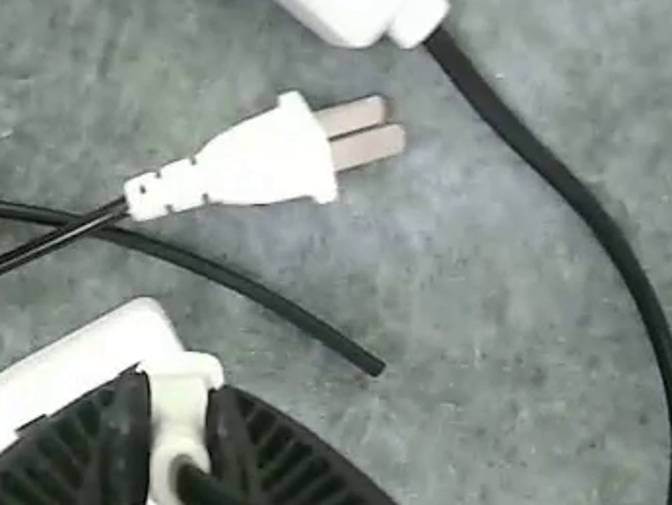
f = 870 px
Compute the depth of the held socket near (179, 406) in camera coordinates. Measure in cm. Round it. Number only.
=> 13
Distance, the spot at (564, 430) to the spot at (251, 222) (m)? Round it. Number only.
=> 0.08
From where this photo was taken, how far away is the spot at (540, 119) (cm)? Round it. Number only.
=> 19
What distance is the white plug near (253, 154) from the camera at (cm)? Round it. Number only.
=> 16
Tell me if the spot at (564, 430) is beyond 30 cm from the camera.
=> No.
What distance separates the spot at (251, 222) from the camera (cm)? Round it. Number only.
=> 18
